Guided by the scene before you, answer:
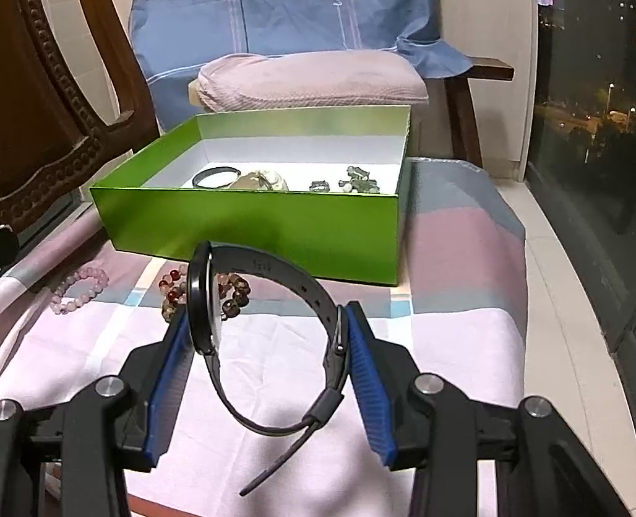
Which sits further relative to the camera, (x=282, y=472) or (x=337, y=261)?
(x=337, y=261)

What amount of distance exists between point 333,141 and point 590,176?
827 millimetres

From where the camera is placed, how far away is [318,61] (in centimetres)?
63.2

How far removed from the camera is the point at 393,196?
0.229m

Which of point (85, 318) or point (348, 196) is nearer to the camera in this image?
point (348, 196)

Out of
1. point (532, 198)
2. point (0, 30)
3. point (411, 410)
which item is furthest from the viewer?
point (532, 198)

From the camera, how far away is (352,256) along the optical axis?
26.6 cm

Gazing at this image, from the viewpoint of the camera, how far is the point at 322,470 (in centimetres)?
17.2

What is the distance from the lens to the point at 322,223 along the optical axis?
255 millimetres

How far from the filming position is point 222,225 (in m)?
0.280

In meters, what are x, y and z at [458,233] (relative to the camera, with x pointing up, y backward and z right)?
(0.019, -0.307, 0.120)

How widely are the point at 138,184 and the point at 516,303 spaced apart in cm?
37.2

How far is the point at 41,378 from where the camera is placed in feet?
0.702

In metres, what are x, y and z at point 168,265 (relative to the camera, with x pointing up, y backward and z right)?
(-0.008, -0.319, -0.131)

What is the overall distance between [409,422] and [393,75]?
546mm

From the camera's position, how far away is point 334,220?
0.251m

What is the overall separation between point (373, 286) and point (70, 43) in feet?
4.431

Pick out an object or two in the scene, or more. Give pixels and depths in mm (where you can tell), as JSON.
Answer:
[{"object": "pink bead bracelet", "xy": [81, 287]}, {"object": "black wristwatch", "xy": [271, 309], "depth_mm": 267}, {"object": "brown bead bracelet", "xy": [234, 293]}, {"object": "cloth-covered seat", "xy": [338, 470], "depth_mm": 171}, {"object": "pink cushion", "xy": [309, 81], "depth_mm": 508}, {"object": "green box", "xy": [252, 228], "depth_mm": 274}]
